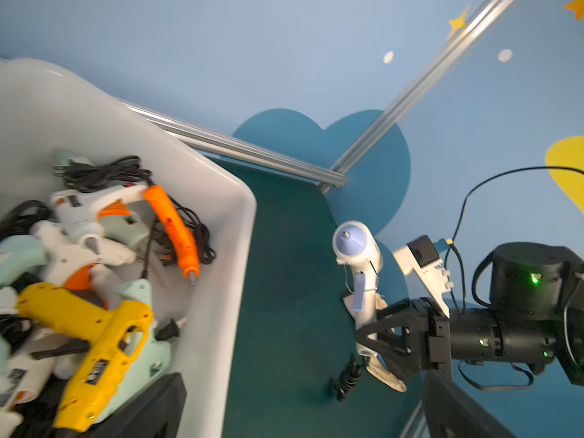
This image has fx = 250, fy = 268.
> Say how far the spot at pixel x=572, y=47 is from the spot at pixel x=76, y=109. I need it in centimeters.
89.9cm
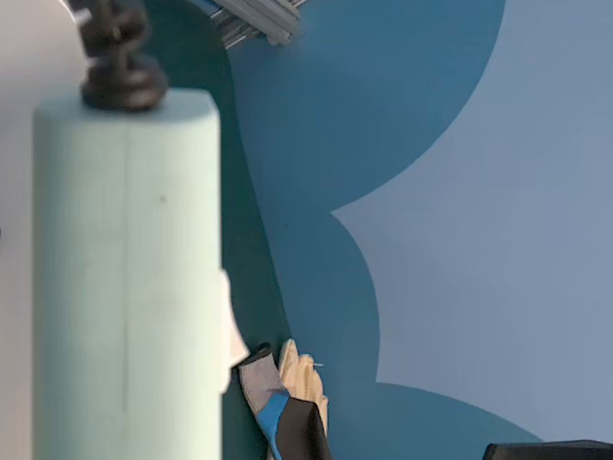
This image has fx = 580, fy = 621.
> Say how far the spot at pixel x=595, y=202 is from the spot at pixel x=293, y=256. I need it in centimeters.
31.6cm
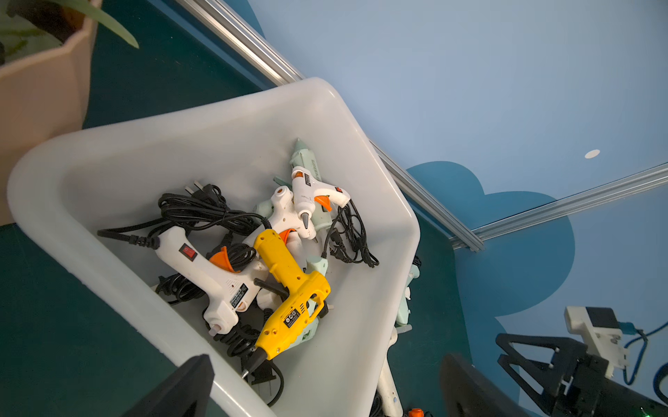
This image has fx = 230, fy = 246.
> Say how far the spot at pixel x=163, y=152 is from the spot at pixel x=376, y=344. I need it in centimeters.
27.4cm
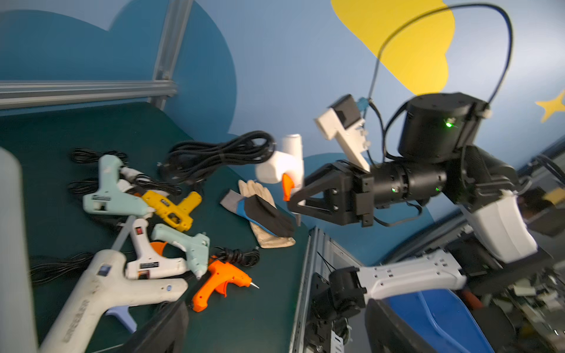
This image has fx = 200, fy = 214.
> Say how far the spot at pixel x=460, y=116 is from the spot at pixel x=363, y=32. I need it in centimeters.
39.9cm
